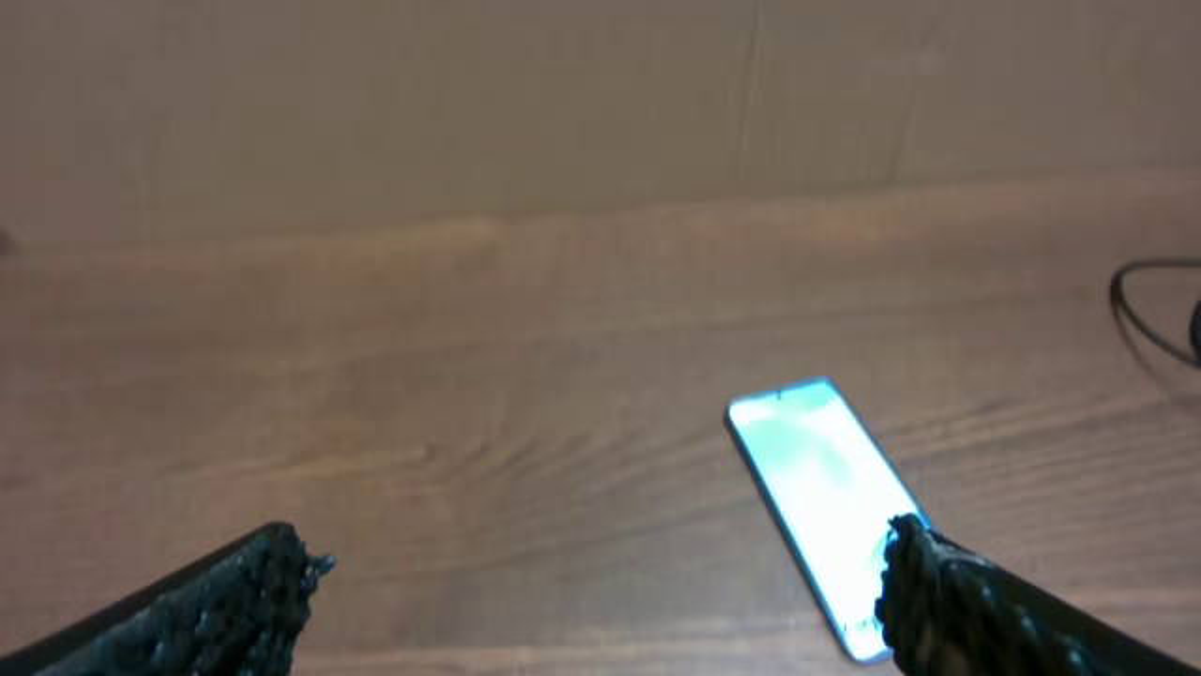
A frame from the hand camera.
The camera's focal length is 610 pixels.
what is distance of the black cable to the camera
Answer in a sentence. It's 44.1 centimetres away.
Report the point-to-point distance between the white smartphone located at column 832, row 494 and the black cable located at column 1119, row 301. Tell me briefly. About 29.3 centimetres.
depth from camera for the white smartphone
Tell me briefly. 33.9 centimetres, roughly.
